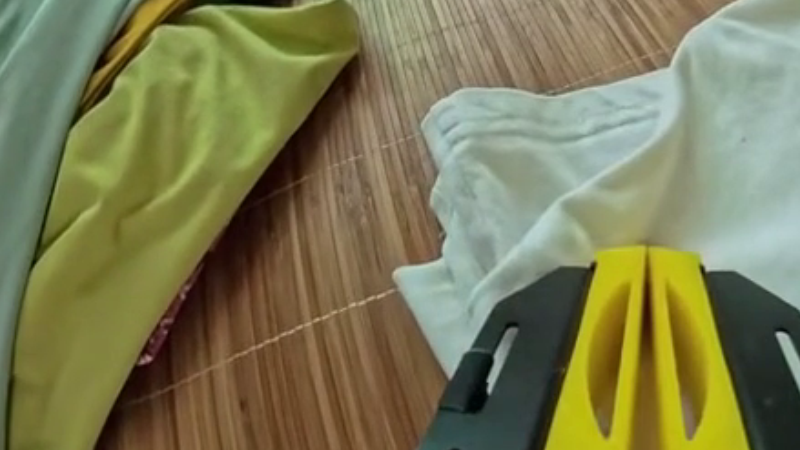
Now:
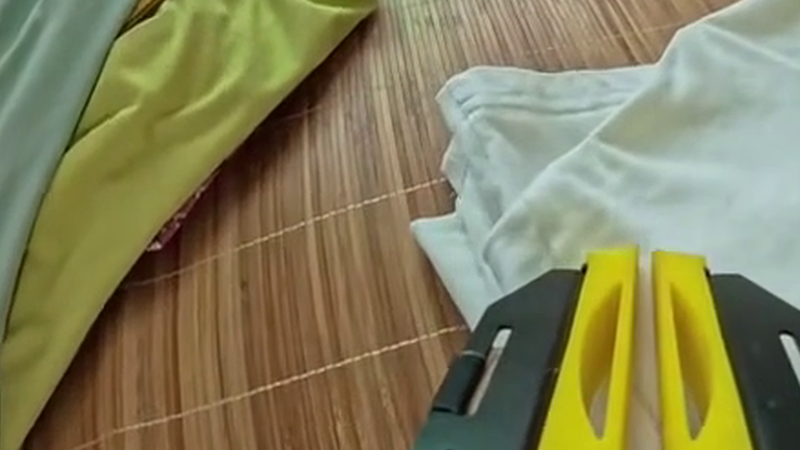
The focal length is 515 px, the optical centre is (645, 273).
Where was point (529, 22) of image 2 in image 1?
[537, 51]
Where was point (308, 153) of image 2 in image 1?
[298, 238]
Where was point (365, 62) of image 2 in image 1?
[353, 121]
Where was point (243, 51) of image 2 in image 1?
[210, 124]
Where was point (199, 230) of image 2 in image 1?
[189, 337]
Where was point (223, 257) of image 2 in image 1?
[218, 369]
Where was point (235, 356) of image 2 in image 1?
out of view
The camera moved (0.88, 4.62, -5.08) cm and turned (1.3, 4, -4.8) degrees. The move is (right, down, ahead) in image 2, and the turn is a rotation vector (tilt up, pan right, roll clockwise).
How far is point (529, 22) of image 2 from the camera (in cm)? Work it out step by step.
Match in image 1: (537, 51)
Lens distortion: too large to triangulate
Depth by eye ≈ 35.5 cm
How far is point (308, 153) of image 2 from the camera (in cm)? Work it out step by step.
Match in image 1: (298, 238)
Lens distortion: too large to triangulate
Depth by eye ≈ 28.7 cm
